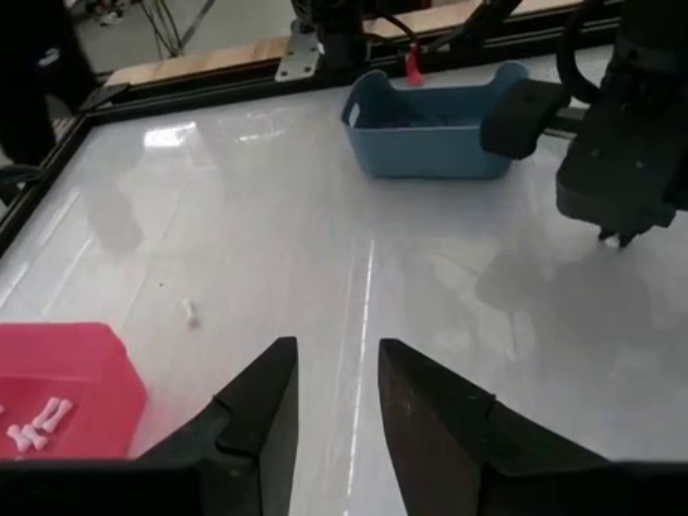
**What is the Euclidean distance from the gripper fingertips to the grey-blue bin at (433, 116)?**
approximately 43.0 cm

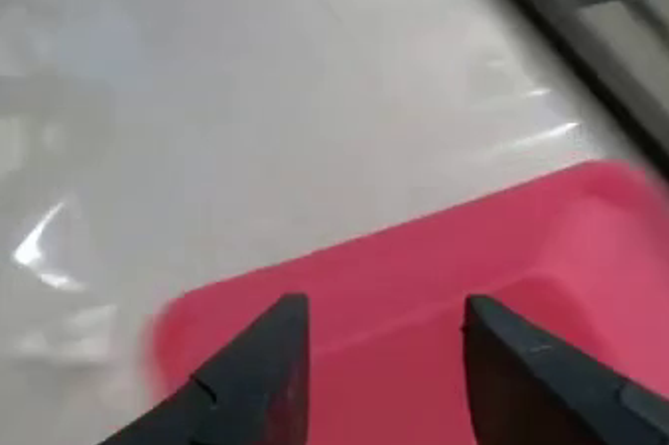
**What is the Euclidean distance from the gripper fingertips to the pink bin at (582, 306)?**
approximately 19.2 cm

